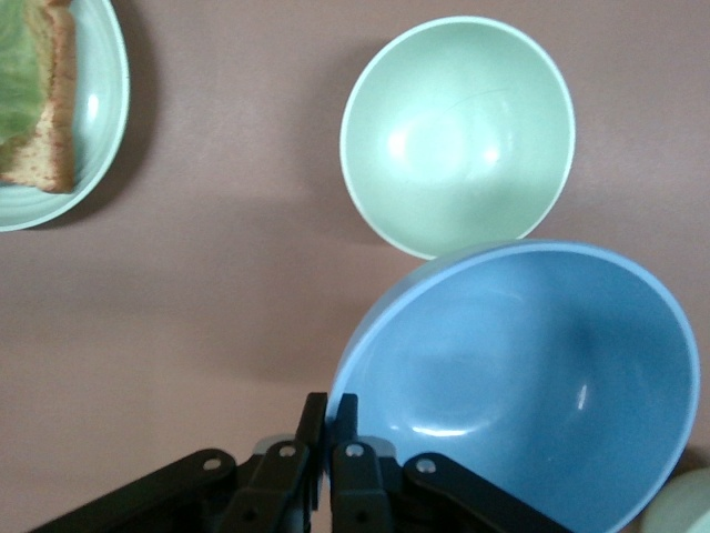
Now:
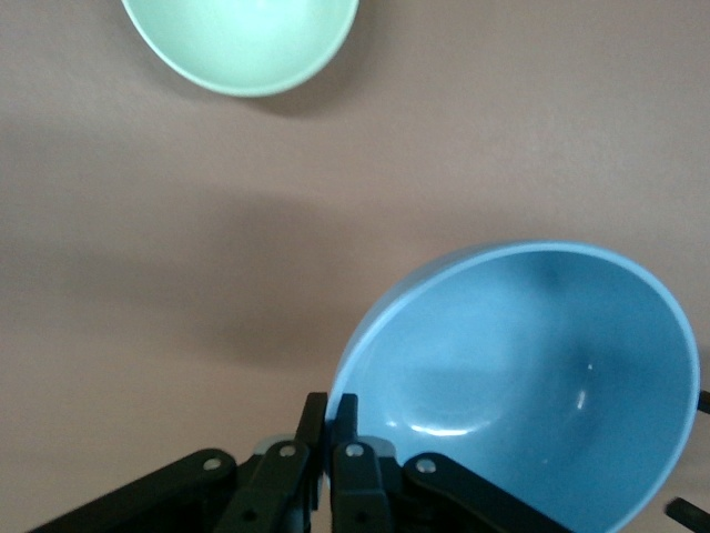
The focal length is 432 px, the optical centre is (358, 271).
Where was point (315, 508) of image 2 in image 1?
on the gripper
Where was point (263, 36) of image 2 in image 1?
[449, 186]
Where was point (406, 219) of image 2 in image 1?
hidden
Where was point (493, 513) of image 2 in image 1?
on the gripper
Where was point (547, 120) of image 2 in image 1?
out of view
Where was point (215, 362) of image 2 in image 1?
hidden
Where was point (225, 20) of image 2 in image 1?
[414, 175]
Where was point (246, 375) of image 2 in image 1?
hidden
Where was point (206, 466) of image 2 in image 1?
on the gripper
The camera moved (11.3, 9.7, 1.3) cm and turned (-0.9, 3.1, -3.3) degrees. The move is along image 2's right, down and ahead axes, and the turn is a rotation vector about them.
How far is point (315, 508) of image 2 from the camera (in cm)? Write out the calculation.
In image 1: it moves with the camera, so can't triangulate
Depth by eye ~ 13.2 cm
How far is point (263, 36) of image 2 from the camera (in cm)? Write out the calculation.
In image 1: (449, 186)
Lens distortion: small
Without the rotation = (449, 186) rotated by (0.9, -3.1, 3.3) degrees = (430, 185)
Parallax in x = 430 - 263 = 167 px
Pixels from centre = 430 - 358 = 72 px
Depth = (focal length * move right - pixels from centre * move ahead) / parallax = (432 * 11.3 - 72 * 1.3) / 167 = (4881.6 - 93.6) / 167 = 4788 / 167 = 28.7 cm
